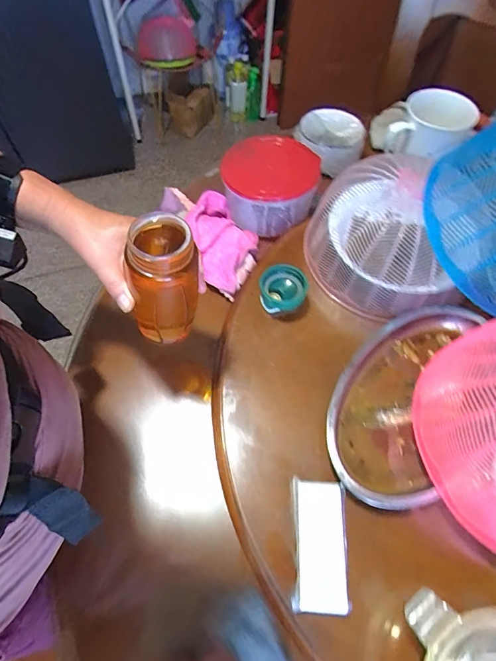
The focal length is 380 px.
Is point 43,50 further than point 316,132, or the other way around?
point 43,50

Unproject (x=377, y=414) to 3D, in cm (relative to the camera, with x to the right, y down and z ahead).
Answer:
(15.4, 10.0, 44.7)

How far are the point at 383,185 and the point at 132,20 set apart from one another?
5.581ft

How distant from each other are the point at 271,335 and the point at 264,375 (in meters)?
0.058

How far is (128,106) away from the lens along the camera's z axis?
179.0 centimetres

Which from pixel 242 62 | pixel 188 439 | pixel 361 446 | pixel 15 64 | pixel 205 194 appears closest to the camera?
pixel 361 446

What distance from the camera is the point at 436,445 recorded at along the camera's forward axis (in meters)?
0.387

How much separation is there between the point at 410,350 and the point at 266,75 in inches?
67.11

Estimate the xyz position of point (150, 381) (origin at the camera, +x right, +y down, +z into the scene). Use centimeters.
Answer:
(-13.1, 6.9, 50.7)

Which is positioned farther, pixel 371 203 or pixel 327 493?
pixel 371 203

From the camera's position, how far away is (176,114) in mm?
1859

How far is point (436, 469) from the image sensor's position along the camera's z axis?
1.265ft

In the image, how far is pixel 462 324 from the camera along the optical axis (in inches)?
19.68

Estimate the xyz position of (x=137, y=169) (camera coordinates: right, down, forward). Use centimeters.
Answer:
(-54.1, -78.8, 184.7)

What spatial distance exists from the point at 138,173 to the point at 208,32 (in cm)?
71.4

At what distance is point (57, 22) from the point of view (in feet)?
4.322

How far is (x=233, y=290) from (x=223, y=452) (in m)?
0.238

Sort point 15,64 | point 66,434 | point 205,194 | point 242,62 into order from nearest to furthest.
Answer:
point 66,434
point 205,194
point 15,64
point 242,62

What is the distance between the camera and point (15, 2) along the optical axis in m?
1.254

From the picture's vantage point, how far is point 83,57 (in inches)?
54.51

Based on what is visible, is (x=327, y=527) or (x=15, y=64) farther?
(x=15, y=64)

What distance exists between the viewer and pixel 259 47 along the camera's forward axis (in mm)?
1644

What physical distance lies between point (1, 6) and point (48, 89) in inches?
9.73
